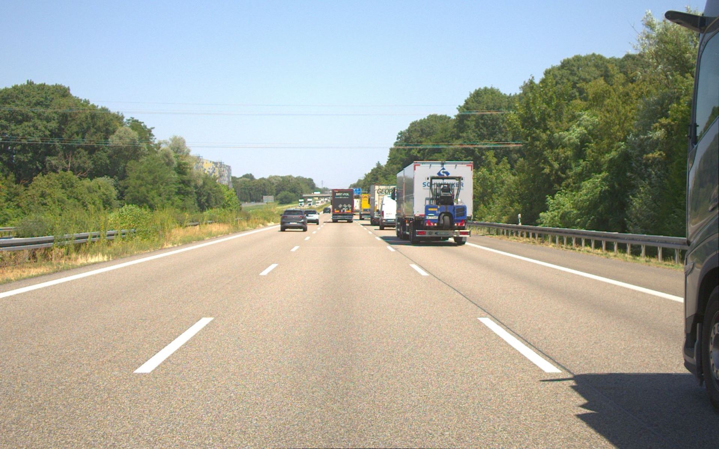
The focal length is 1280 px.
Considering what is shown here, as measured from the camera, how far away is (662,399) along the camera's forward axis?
1041 cm

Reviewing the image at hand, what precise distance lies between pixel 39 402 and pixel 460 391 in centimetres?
344

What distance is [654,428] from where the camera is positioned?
8.91 metres

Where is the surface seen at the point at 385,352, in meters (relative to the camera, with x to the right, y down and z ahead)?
(0.30, 1.41, 13.75)

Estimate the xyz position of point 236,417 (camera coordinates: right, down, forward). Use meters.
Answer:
(-0.90, 1.46, 9.57)

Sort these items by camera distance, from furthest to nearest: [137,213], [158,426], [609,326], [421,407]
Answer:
[137,213] > [609,326] > [421,407] > [158,426]

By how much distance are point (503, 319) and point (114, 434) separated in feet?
32.1

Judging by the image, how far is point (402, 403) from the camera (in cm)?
1018

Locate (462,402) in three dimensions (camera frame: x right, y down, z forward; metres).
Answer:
(0.84, 1.44, 10.21)

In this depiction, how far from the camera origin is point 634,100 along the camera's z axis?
2248 inches

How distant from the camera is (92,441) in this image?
27.7 ft

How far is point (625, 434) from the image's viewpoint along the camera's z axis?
881cm

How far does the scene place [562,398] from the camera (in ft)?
34.1

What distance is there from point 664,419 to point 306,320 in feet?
28.6

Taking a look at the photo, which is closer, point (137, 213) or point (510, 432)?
point (510, 432)

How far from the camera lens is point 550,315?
60.6ft

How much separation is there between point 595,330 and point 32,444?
9.56m

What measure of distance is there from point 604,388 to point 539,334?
472cm

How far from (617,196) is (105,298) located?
119ft

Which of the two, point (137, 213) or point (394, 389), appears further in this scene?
point (137, 213)

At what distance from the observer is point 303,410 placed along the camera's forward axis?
972 cm

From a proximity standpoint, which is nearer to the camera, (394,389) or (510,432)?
(510,432)

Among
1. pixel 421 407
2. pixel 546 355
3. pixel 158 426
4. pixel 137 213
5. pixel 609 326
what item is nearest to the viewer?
pixel 158 426
